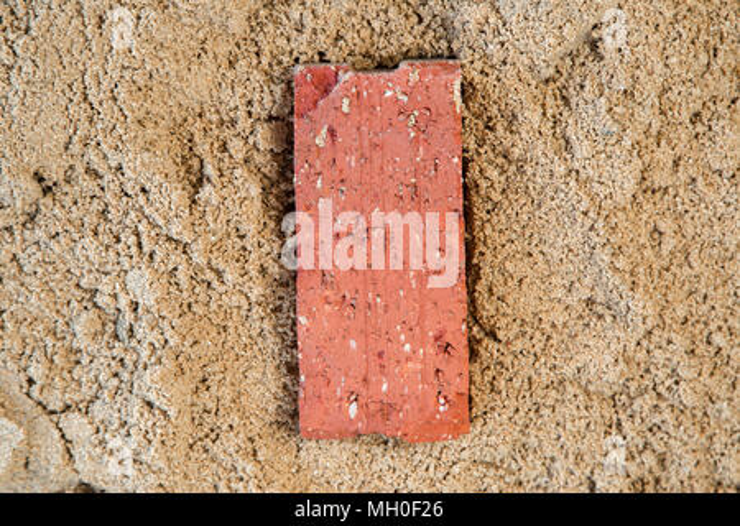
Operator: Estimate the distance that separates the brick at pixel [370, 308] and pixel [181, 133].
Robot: Somewhere around 0.150 m.
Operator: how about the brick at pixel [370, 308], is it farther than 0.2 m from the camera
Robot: yes
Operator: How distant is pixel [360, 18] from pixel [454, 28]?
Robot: The distance is about 0.055 m.
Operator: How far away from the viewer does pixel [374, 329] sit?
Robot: Looks like 0.449 m.
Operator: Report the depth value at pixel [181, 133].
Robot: Approximately 0.465 m.
